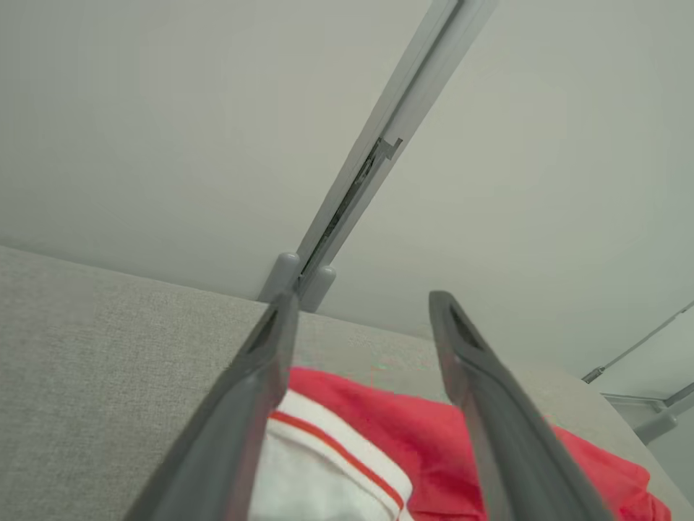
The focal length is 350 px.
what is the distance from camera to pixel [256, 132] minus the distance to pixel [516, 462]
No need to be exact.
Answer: 444 mm.
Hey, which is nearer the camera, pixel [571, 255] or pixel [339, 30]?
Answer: Pixel [339, 30].
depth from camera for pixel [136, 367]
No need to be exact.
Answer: 225 mm.
